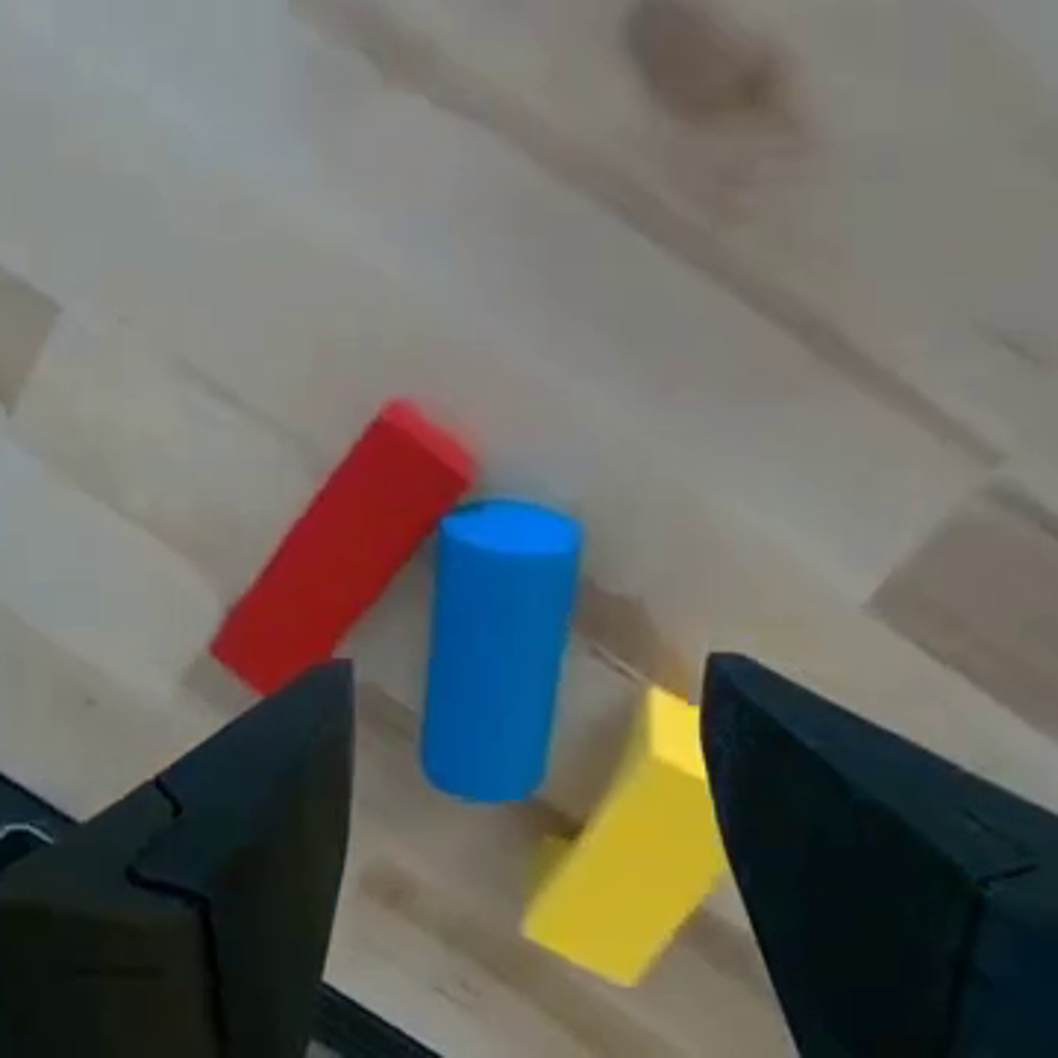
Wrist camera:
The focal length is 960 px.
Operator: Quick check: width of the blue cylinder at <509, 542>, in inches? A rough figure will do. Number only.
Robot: 1
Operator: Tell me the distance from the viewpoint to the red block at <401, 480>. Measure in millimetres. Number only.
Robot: 206
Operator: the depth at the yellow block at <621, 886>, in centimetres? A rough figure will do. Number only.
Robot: 21
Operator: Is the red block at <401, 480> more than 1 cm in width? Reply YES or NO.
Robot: YES
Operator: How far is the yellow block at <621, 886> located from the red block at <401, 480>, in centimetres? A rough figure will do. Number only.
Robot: 10
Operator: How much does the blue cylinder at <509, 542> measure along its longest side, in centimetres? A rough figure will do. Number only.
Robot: 7
